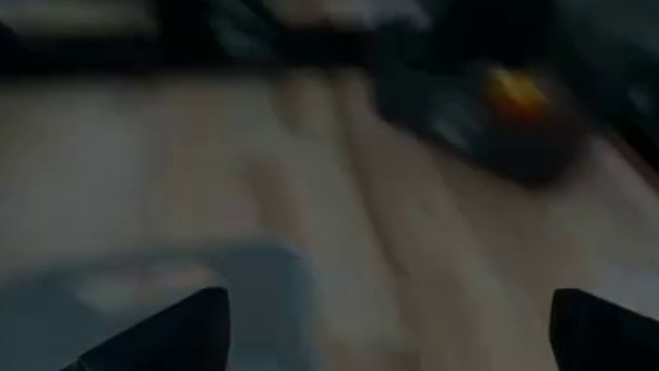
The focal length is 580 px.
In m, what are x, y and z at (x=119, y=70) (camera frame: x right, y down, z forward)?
(-0.189, -0.103, 0.532)

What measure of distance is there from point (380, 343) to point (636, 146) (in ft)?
1.024

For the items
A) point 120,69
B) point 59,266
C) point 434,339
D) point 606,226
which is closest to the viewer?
point 59,266

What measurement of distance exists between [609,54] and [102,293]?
16.84 inches

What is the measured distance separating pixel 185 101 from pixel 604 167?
1.160ft

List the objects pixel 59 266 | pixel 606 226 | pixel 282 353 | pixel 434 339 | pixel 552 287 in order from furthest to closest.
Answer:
pixel 606 226, pixel 552 287, pixel 434 339, pixel 282 353, pixel 59 266

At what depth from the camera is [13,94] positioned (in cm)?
49.9

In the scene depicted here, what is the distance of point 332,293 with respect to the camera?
1.141 ft

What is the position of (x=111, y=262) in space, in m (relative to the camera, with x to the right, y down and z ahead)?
(-0.094, 0.033, 0.251)

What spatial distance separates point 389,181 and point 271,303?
0.604 ft

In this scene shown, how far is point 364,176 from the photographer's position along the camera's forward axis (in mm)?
440

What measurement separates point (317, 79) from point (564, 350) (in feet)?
1.547

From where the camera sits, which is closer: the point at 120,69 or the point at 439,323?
the point at 439,323

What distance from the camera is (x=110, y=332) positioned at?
269 mm

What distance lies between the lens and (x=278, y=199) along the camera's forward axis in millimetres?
413

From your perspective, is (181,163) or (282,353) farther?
(181,163)

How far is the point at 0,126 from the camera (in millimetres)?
460

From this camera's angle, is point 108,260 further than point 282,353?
No

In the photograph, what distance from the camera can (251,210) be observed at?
0.401 meters

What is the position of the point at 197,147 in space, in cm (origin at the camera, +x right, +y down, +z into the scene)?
(-10.2, -2.9, 45.6)

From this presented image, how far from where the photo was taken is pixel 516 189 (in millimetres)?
439

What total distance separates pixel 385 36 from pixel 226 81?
156 mm

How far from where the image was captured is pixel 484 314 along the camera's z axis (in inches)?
13.43
